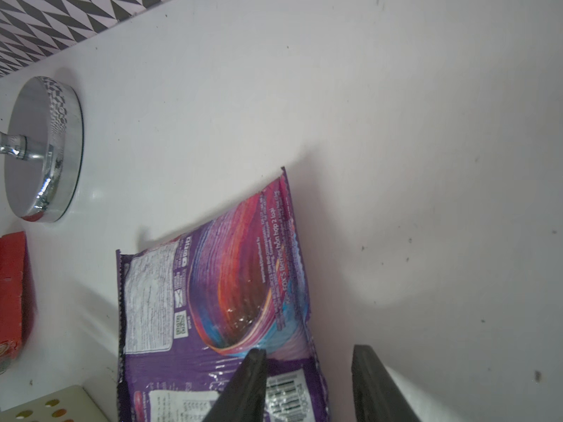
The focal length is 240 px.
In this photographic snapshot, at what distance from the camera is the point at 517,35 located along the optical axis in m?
0.088

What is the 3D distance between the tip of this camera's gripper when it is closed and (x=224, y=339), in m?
0.036

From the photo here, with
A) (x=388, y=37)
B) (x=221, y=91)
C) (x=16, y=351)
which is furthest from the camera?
(x=16, y=351)

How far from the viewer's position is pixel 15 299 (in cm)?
29.5

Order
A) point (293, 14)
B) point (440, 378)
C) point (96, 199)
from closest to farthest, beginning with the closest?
point (440, 378)
point (293, 14)
point (96, 199)

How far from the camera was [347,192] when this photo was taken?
0.378 feet

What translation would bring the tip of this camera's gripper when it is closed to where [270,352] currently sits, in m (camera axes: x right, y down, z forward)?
(-0.010, 0.001, 0.003)

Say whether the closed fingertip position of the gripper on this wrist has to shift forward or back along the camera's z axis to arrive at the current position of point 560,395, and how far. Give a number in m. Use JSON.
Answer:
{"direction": "back", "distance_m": 0.021}

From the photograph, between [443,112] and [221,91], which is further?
[221,91]

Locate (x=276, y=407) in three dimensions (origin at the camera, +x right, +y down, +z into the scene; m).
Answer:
(-0.002, 0.074, 0.092)

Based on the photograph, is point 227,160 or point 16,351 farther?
point 16,351

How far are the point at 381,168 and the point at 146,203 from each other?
18.5 cm

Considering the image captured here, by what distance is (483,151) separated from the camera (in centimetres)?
9.0

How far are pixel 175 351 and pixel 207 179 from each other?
9.8 centimetres

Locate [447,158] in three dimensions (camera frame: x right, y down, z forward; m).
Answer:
(0.069, -0.020, 0.096)

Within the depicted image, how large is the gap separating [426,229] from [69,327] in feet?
1.131

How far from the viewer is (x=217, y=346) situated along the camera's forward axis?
4.37 inches

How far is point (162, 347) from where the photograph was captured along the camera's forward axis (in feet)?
0.432

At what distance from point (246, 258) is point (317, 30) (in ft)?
0.398

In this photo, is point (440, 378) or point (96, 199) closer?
point (440, 378)

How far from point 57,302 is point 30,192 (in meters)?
0.116

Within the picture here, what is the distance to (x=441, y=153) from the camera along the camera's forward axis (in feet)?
0.317

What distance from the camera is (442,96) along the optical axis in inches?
3.89

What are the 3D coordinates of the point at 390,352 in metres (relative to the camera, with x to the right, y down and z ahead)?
(0.048, 0.058, 0.099)

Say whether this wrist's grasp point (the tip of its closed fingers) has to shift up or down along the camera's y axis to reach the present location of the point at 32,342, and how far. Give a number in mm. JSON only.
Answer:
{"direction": "down", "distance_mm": 98}

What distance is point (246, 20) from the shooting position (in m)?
0.162

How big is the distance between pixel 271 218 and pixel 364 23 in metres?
0.103
